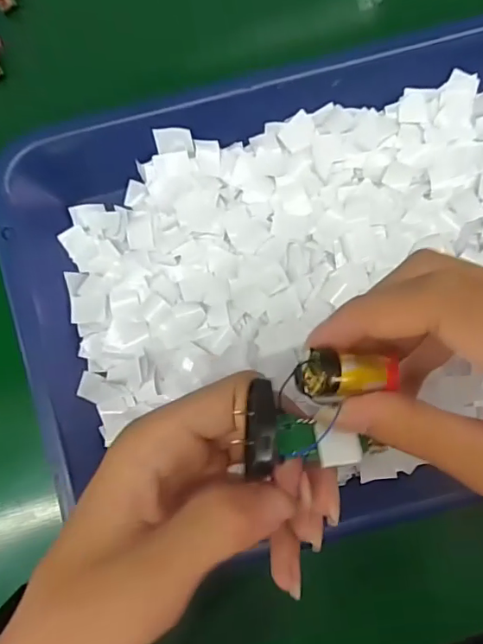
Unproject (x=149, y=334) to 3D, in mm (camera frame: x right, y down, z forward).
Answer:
(-49, 9, 295)

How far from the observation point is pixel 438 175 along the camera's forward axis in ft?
0.90

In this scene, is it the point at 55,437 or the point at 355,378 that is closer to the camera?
the point at 355,378

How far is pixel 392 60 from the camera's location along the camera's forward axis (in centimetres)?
27.4

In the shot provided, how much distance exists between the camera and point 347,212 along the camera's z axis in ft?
0.91

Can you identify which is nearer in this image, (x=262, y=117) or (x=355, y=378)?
(x=355, y=378)

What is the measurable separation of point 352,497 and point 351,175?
0.18m

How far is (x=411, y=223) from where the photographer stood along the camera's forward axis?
0.27 m

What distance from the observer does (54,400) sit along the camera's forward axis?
281mm

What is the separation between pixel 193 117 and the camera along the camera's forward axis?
286mm

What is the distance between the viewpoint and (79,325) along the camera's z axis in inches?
11.72

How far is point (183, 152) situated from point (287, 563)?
227mm

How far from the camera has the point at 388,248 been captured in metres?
0.28

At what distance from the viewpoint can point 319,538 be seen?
178 mm

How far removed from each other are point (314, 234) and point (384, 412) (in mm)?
152

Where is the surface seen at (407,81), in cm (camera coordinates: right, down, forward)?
(9.6, -13.6, 27.9)

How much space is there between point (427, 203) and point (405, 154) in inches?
1.26

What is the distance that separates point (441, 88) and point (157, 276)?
195mm

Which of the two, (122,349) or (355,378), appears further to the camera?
(122,349)

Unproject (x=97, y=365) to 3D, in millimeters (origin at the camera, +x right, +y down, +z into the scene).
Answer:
(-78, 27, 298)

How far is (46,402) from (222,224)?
135 millimetres
